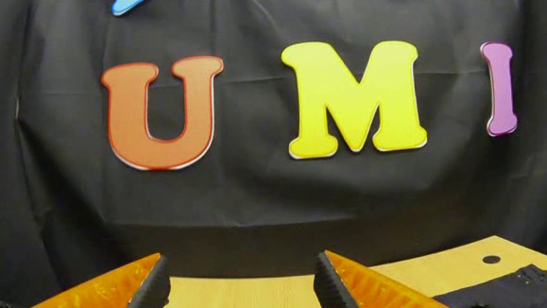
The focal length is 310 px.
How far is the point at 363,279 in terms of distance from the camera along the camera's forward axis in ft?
0.387

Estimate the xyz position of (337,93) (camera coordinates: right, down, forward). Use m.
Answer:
(0.154, -0.163, 0.694)

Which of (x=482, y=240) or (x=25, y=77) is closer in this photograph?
(x=25, y=77)

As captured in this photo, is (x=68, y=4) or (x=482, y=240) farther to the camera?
(x=482, y=240)

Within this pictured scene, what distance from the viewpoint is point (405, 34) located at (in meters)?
0.716

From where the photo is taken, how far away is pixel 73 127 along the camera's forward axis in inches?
26.01

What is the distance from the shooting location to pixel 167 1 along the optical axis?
706 millimetres

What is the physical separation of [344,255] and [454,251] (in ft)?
1.243

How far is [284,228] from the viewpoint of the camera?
0.705 metres

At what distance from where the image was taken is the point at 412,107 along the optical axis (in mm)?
718

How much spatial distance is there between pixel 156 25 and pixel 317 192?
0.648 metres

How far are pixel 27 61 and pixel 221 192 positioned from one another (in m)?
0.710

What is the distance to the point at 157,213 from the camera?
678mm

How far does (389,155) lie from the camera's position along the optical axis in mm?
719

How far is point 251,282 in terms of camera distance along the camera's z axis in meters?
0.726

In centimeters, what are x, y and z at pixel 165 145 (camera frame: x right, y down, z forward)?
(-25.4, -2.0, 68.1)

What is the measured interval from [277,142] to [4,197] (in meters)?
0.744

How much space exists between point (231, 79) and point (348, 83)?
0.279m

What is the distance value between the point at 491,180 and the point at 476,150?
0.139 metres

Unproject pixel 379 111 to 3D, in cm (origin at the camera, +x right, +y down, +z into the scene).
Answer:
(26.4, -11.8, 71.0)
